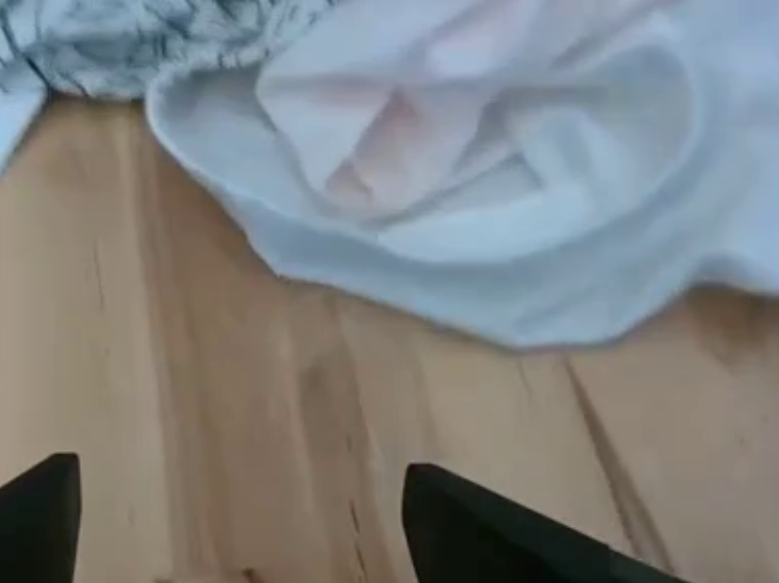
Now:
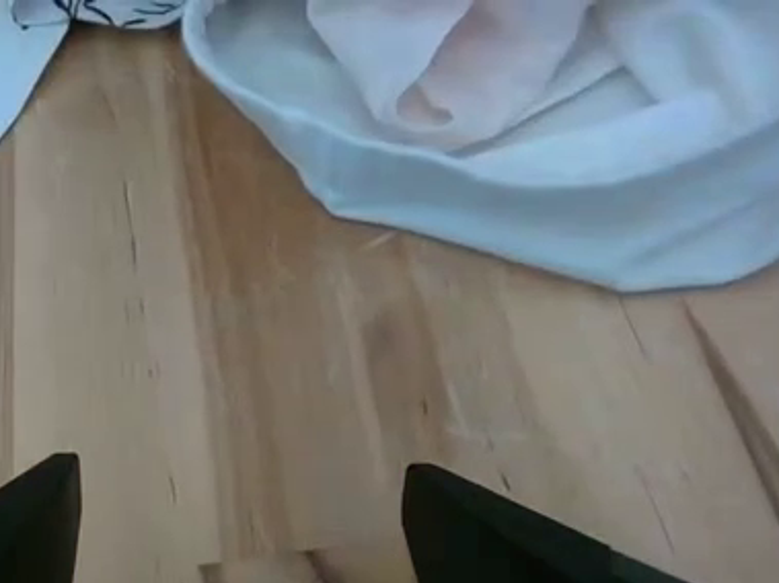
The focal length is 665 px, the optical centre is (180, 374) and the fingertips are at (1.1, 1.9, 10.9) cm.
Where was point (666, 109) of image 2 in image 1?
[548, 195]
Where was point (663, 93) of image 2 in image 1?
[547, 180]
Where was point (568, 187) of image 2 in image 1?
[470, 261]
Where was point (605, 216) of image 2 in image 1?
[501, 284]
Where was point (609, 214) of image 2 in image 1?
[504, 283]
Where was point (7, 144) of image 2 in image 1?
out of view
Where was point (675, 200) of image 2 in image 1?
[555, 273]
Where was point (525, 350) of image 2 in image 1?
[434, 396]
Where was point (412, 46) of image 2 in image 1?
[343, 127]
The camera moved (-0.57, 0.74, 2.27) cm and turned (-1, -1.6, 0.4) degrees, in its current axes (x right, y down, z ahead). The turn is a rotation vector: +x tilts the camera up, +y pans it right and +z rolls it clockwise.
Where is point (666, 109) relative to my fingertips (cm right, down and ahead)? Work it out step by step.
Same point in image 1: (548, 195)
Lens distortion: small
With the camera's turn undone = (548, 195) rotated by (1, 1.6, -0.4) degrees = (573, 177)
Disparity in x = 573 - 666 = -93 px
Pixels from centre = 573 - 180 = 393 px
Depth = (focal length · move right - pixels from centre · move ahead) / disparity = (665 · (-0.57) - 393 · 2.27) / (-93) = (-379.05 - 892.11) / (-93) = -1271.16 / (-93) = 13.7 cm
Right of the camera ≈ 10.2 cm
Down from the camera ≈ -5.5 cm
Offset = (right, down, depth) - fingertips = (10.2, -5.5, 13.7) - (1.1, 1.9, 10.9) = (9.1, -7.4, 2.8) cm
If I closed now, would that point be between the fingertips? no
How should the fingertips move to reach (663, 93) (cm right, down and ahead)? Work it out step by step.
Same point in image 1: (547, 180)
Lens distortion: small
With the camera's turn undone = (547, 180) rotated by (1, 1.6, -0.4) degrees = (572, 161)
Disparity in x = 572 - 663 = -91 px
Pixels from centre = 572 - 180 = 392 px
Depth = (focal length · move right - pixels from centre · move ahead) / disparity = (665 · (-0.57) - 392 · 2.27) / (-91) = (-379.05 - 889.84) / (-91) = -1268.89 / (-91) = 13.9 cm
Right of the camera ≈ 10.2 cm
Down from the camera ≈ -6.0 cm
Offset = (right, down, depth) - fingertips = (10.2, -6.0, 13.9) - (1.1, 1.9, 10.9) = (9.1, -7.9, 3.0) cm
If I closed now, would that point be between the fingertips? no
